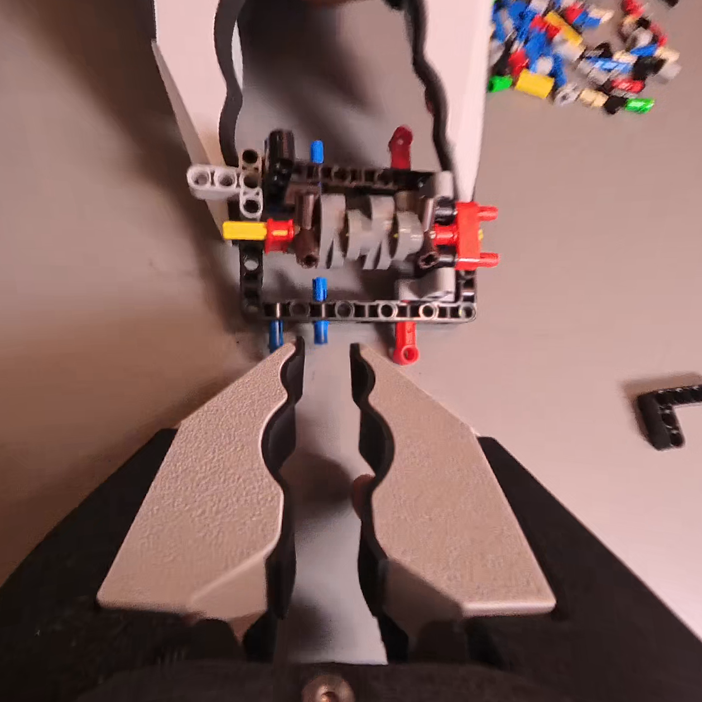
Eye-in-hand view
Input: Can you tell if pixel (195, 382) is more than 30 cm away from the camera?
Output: No
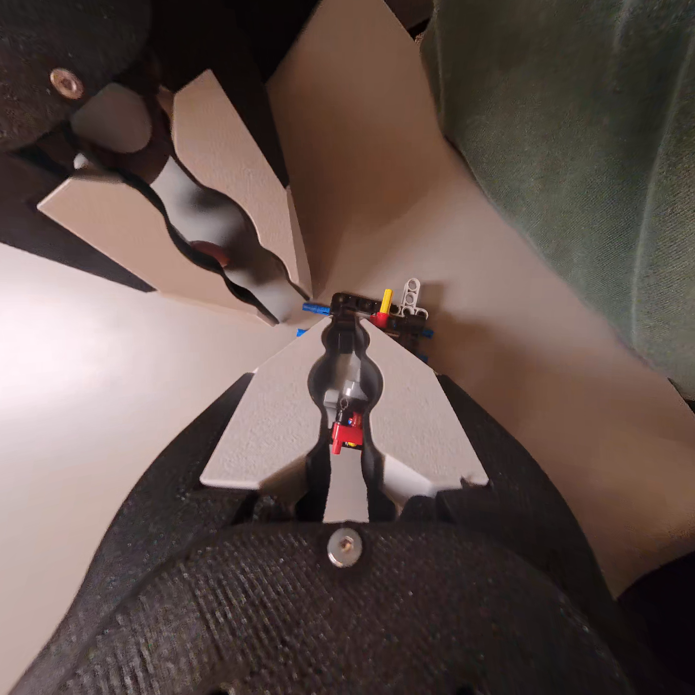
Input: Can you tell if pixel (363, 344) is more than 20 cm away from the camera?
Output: No
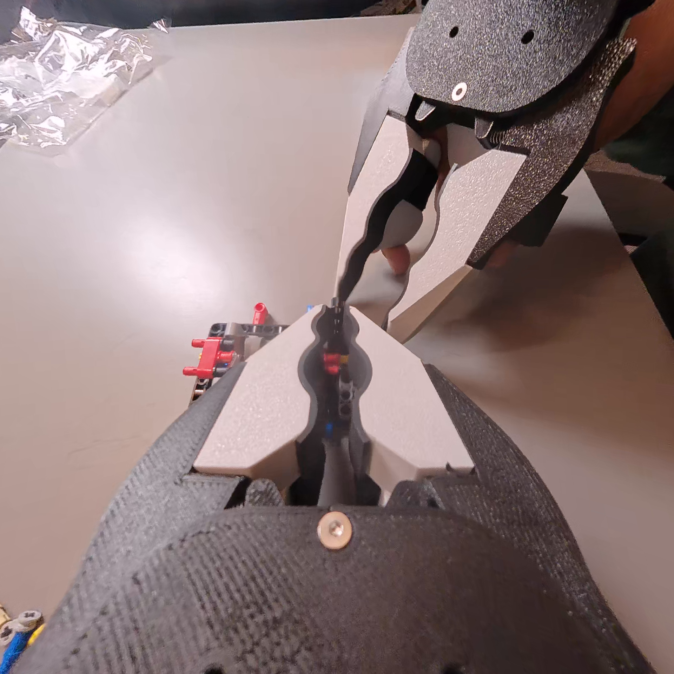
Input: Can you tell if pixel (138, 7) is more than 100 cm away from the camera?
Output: No
